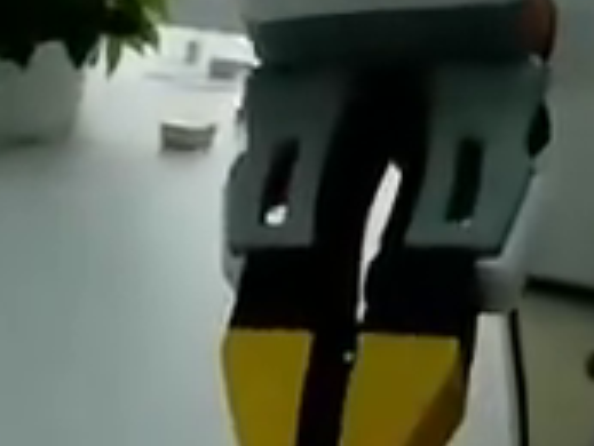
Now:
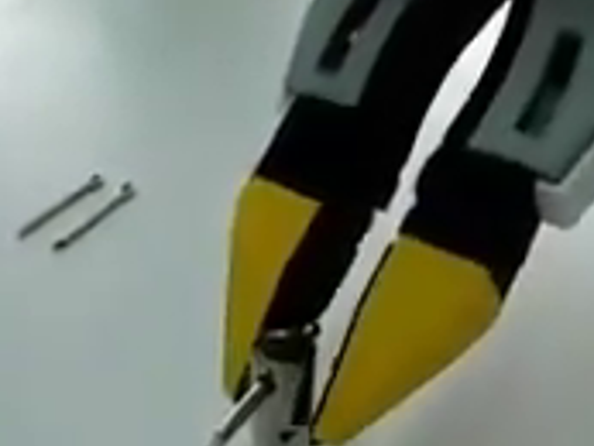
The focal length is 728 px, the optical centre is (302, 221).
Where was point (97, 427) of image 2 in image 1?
out of view
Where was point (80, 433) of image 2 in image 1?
out of view
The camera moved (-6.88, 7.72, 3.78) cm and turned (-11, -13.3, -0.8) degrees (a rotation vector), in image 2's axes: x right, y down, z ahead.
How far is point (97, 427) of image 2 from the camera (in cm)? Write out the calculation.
Match in image 1: out of view, so can't triangulate
Depth ~ 20.5 cm
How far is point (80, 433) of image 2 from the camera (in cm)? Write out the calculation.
Match in image 1: out of view, so can't triangulate
Depth ~ 20.2 cm
